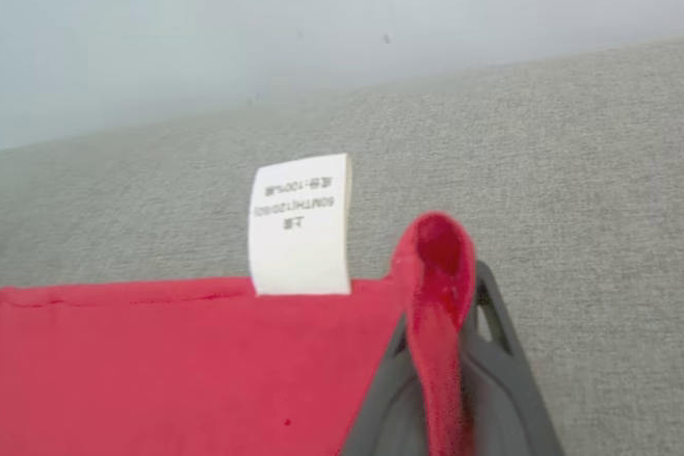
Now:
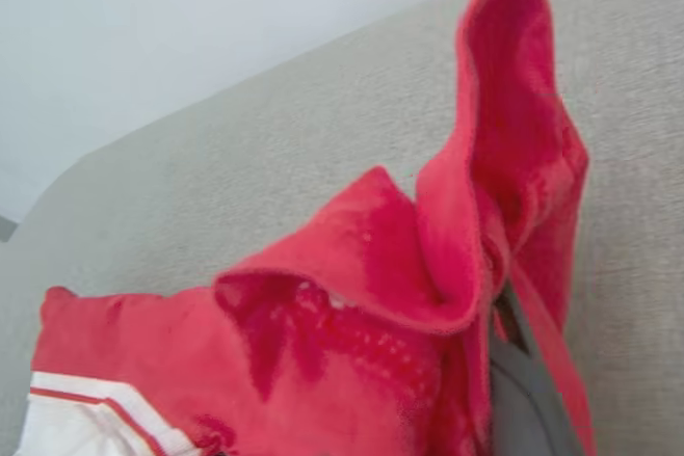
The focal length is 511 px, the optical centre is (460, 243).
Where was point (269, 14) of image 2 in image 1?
[110, 63]
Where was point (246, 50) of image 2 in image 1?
[79, 96]
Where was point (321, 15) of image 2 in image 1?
[174, 75]
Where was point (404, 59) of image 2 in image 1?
[210, 192]
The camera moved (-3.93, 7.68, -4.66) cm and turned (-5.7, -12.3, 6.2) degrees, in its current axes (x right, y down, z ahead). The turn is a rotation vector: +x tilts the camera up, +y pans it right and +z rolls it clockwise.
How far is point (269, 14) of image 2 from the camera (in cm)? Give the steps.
Same point in image 1: (110, 63)
Lens distortion: small
Without the rotation = (110, 63) rotated by (5.7, 12.3, -6.2) degrees = (226, 59)
Disparity in y = 59 - 14 = 45 px
Pixels from centre = 59 - 243 = -184 px
Depth = (focal length · move down - pixels from centre · move ahead) / disparity = (511 · 7.68 - (-184) · (-4.66)) / 45 = (3924.48 - 857.44) / 45 = 3067.04 / 45 = 68.2 cm
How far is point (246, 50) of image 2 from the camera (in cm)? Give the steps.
Same point in image 1: (79, 96)
Lens distortion: small
Without the rotation = (79, 96) rotated by (5.7, 12.3, -6.2) degrees = (206, 94)
Disparity in y = 94 - 50 = 44 px
Pixels from centre = 94 - 243 = -149 px
Depth = (focal length · move down - pixels from centre · move ahead) / disparity = (511 · 7.68 - (-149) · (-4.66)) / 44 = (3924.48 - 694.34) / 44 = 3230.14 / 44 = 73.4 cm
